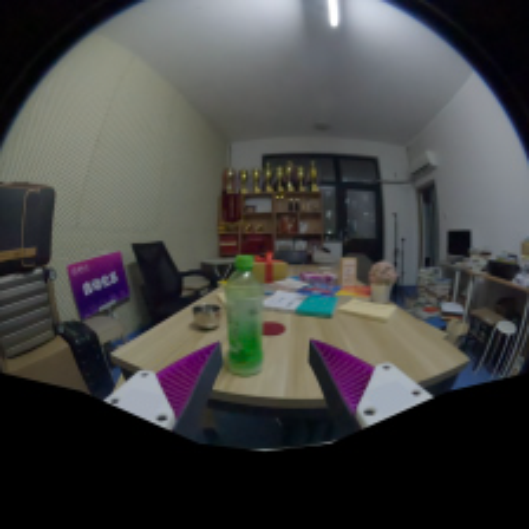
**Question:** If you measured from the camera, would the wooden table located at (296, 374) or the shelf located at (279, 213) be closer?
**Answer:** The wooden table.

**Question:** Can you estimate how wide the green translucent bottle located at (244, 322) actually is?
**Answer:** 55 millimeters.

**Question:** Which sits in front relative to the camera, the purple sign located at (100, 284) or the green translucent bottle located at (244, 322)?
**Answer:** The green translucent bottle.

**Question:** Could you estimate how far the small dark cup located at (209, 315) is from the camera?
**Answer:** 518 millimeters.

